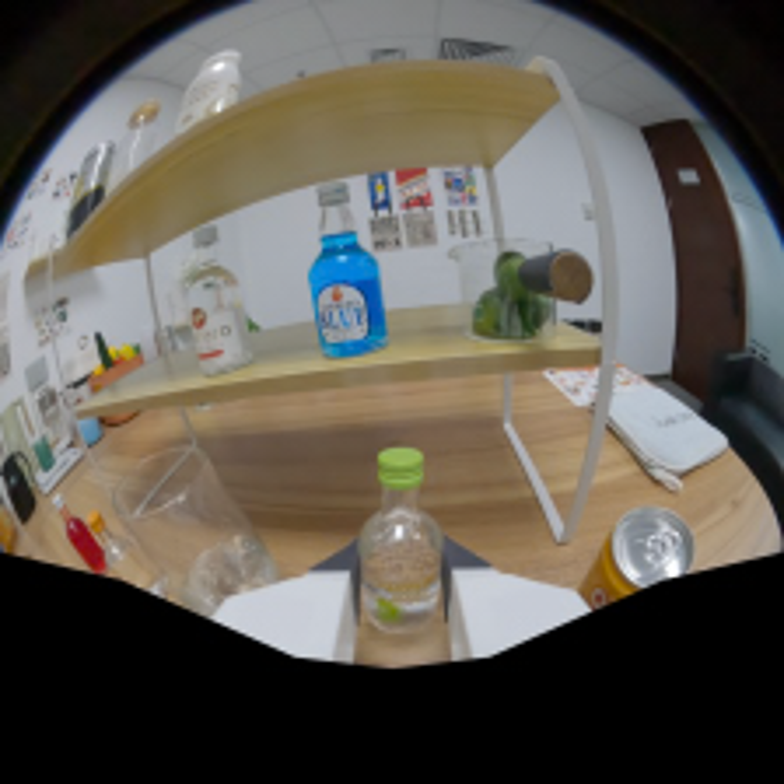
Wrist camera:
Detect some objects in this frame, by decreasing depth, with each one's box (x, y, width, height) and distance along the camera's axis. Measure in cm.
clear liquor bottle: [182, 224, 70, 150]; 15.5 cm
blue liquor bottle: [308, 182, 80, 175]; 14.8 cm
clear glass pitcher: [448, 238, 108, 102]; 14.6 cm
glass jar: [357, 448, 87, 186]; 10.4 cm
clear glass pitcher: [112, 448, 164, 168]; 9.4 cm

